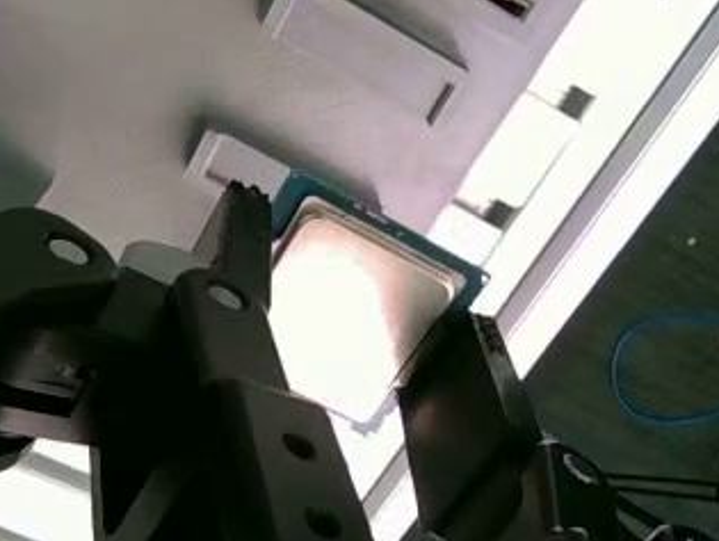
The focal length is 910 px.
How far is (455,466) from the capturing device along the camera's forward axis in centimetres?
13.5

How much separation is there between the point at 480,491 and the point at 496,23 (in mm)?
146

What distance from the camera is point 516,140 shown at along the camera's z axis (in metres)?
0.282

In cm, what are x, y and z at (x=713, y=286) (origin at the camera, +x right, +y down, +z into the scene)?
(48.6, 2.5, 128.5)

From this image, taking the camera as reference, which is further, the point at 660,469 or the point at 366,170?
the point at 660,469

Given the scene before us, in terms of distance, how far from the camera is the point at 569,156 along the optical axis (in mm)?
285

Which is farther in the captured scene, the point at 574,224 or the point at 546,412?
the point at 546,412

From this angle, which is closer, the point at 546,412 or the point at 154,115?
the point at 154,115

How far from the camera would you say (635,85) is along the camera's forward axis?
27.8 centimetres

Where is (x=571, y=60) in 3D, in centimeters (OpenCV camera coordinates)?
(6.1, -6.0, 27.3)

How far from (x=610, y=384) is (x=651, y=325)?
107 millimetres

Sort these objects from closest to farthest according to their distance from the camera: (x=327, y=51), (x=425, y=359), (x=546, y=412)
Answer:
(x=425, y=359)
(x=327, y=51)
(x=546, y=412)

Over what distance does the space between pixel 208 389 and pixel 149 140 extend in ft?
0.617

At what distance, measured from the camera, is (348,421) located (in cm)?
15.9

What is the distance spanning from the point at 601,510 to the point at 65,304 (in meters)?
0.070

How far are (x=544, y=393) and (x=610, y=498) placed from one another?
125.9cm

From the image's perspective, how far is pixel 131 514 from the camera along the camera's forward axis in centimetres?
9.7

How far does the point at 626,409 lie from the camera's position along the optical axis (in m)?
1.365

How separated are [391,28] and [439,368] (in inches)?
4.93

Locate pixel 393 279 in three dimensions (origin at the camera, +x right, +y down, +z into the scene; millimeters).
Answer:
(5, 2, 148)

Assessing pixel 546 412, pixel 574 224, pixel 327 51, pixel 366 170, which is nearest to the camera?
pixel 327 51

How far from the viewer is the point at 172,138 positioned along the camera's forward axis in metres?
0.267

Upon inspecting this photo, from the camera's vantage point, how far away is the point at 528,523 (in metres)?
0.110
